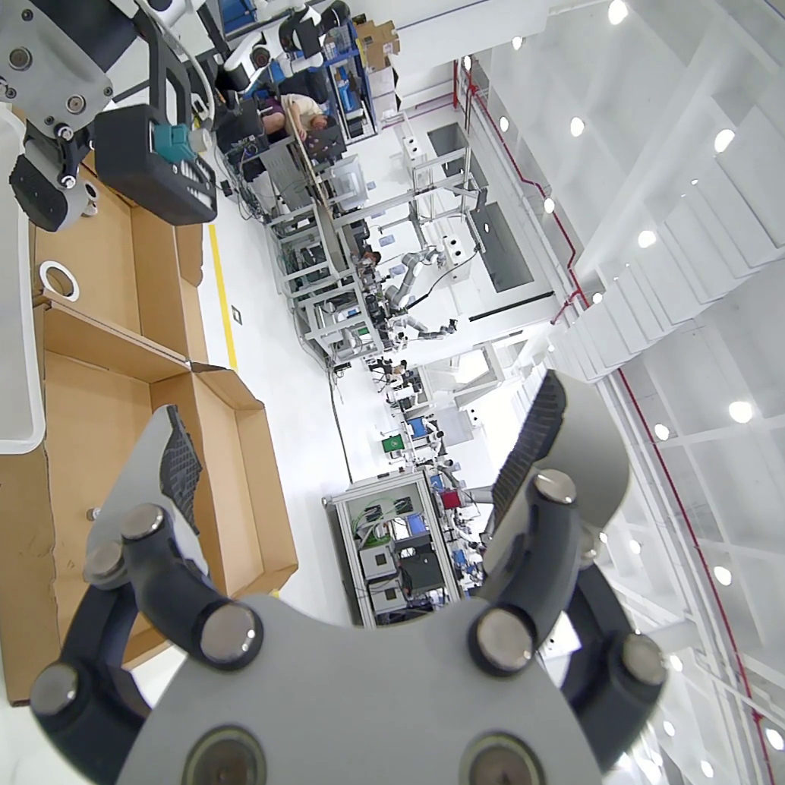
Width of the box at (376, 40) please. approx. 395 mm
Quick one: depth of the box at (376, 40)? approx. 3474 mm
